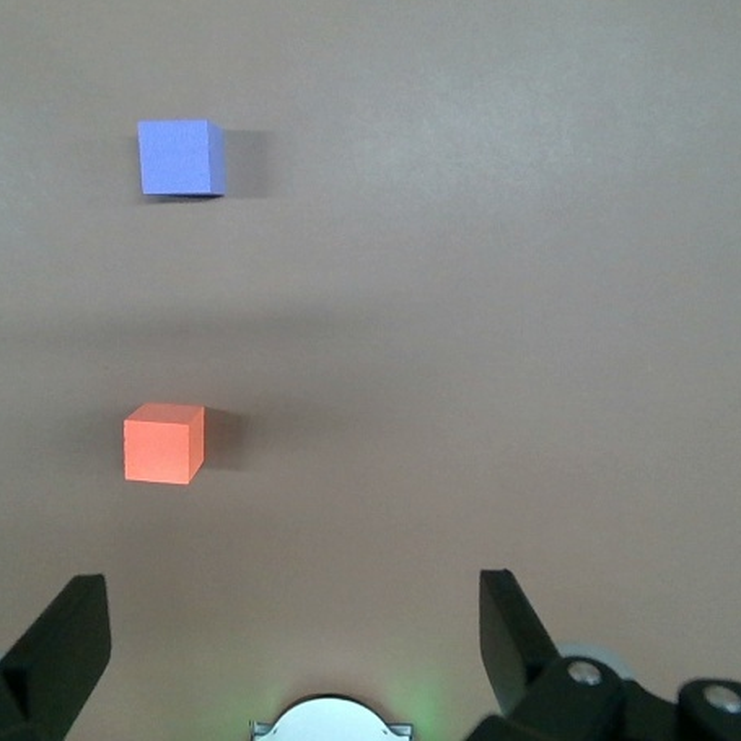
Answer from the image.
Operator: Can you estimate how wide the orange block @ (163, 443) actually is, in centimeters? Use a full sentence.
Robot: From the image, the width of the orange block @ (163, 443) is estimated at 7.3 cm.
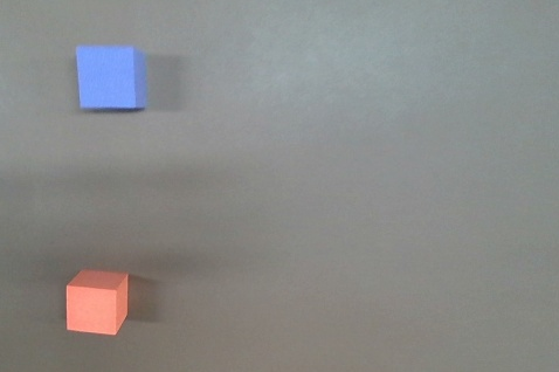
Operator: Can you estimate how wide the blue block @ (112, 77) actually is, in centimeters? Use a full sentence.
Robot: From the image, the width of the blue block @ (112, 77) is estimated at 7.0 cm.
